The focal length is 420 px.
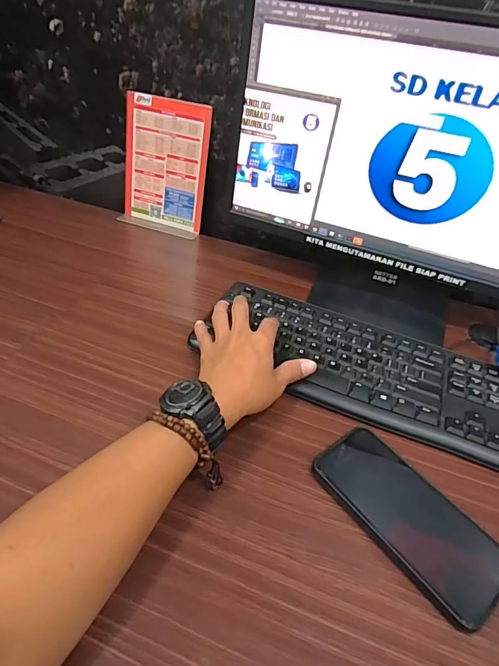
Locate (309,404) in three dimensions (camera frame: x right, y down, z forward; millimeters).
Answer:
(64, 75, 466)

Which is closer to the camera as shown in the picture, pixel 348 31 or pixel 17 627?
pixel 17 627

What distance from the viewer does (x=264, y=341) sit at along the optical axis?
0.445 meters

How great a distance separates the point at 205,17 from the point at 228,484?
61.1 cm

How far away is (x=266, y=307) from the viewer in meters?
0.567

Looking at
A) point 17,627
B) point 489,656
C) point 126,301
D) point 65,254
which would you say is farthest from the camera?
point 65,254

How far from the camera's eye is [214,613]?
319 millimetres

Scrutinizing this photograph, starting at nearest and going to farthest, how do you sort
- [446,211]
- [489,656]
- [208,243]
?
[489,656] → [446,211] → [208,243]

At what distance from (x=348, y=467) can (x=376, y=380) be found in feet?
0.380

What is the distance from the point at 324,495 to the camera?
0.397 meters

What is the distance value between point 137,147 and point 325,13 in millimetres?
382

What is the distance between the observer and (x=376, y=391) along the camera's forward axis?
0.476m

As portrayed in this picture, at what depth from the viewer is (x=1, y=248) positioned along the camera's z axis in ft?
2.104

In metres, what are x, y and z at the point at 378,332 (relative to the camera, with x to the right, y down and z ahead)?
(0.166, -0.002, 0.554)

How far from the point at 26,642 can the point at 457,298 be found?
27.16 inches

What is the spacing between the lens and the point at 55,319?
0.528 meters

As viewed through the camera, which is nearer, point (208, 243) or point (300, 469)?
point (300, 469)

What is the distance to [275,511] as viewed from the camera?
0.382 metres

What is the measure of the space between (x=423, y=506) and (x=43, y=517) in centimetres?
30.6

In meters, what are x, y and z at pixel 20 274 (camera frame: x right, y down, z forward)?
(-0.330, -0.085, 0.596)

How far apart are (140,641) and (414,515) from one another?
0.772 ft

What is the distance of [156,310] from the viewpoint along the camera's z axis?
1.914 ft
